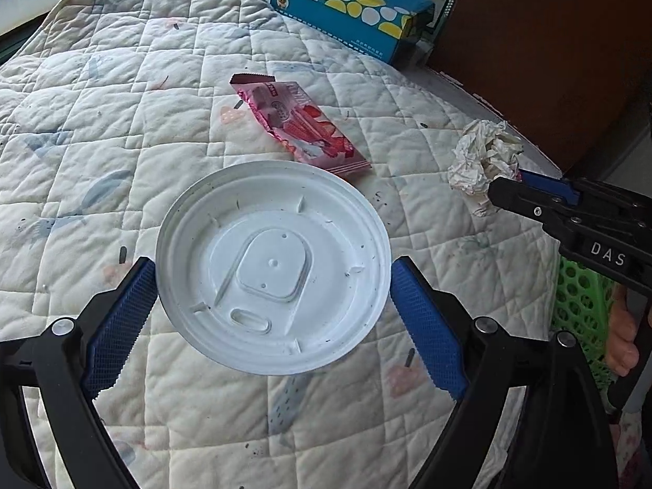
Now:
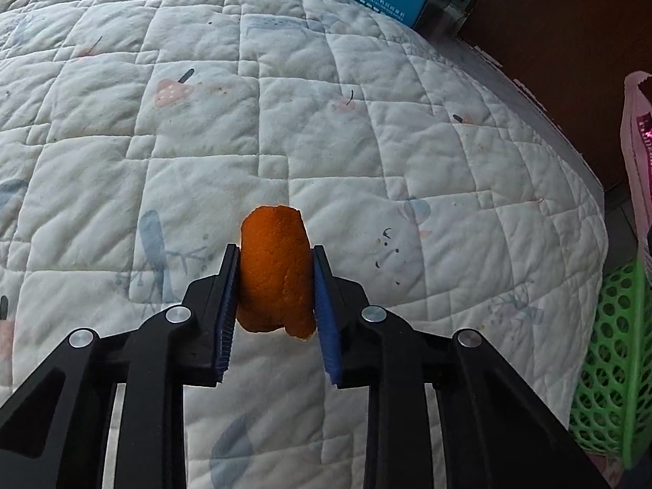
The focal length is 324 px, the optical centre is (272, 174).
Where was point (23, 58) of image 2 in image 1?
[104, 88]
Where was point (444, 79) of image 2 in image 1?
[413, 99]
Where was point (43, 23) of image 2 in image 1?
[112, 63]
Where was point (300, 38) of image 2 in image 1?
[310, 77]
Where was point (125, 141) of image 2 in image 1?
[204, 145]
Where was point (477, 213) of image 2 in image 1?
[440, 184]
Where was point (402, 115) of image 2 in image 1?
[382, 125]
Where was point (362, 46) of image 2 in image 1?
[353, 80]
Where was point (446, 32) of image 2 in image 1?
[417, 62]
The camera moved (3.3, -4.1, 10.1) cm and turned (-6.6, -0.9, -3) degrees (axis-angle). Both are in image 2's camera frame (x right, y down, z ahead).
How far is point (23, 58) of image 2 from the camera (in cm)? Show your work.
Same point in image 1: (104, 88)
Lens distortion: too large to triangulate
Estimated depth ≈ 19.2 cm
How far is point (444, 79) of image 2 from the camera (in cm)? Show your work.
Same point in image 1: (413, 99)
Lens distortion: too large to triangulate
Estimated depth ≈ 25.1 cm
